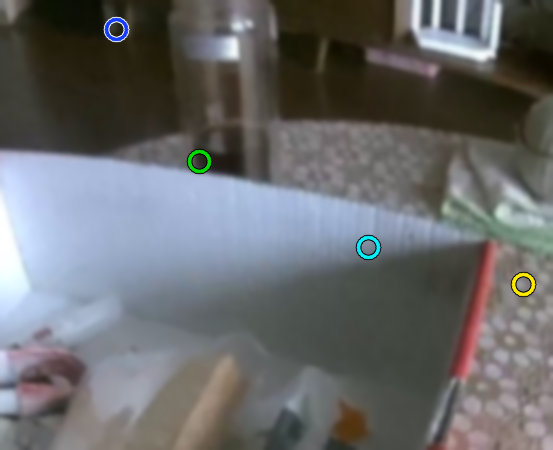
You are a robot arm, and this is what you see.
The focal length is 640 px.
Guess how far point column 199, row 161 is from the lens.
43.8cm.
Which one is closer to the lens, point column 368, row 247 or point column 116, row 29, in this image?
Point column 368, row 247.
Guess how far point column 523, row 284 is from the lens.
41.8cm.
